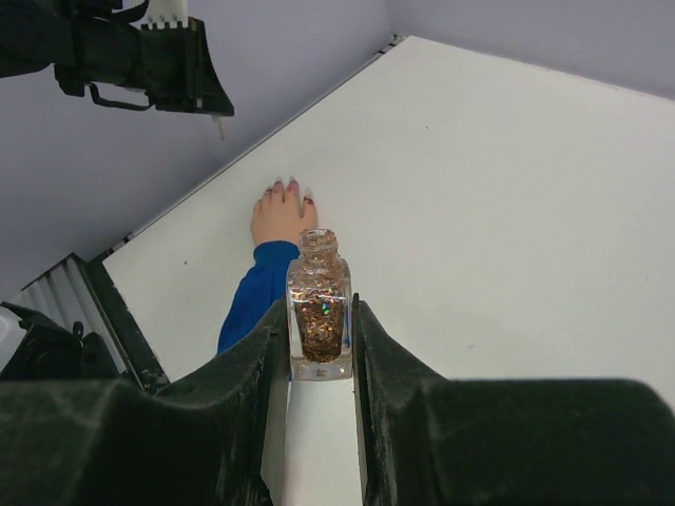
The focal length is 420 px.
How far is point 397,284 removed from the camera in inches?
18.96

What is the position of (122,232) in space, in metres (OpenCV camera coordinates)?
(-0.373, -0.039, 0.706)

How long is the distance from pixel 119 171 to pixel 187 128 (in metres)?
0.128

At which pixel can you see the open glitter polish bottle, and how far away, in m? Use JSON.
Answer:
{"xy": [320, 312], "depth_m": 0.123}

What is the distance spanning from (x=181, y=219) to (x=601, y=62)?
26.06 inches

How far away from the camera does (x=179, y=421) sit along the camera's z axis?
0.044 metres

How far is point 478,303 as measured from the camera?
0.441 metres

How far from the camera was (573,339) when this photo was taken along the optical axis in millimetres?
393

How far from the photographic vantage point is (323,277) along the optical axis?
125 millimetres

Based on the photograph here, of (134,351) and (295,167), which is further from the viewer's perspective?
(295,167)

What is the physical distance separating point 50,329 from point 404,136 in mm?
516

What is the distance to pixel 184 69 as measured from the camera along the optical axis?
0.442m

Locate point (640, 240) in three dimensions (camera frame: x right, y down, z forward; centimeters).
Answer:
(31.9, -1.5, 43.4)

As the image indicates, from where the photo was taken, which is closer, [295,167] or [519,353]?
[519,353]

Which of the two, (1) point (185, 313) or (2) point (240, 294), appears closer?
(2) point (240, 294)

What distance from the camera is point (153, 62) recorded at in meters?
0.414

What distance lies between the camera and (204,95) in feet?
1.571

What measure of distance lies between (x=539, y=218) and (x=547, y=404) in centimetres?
50.4
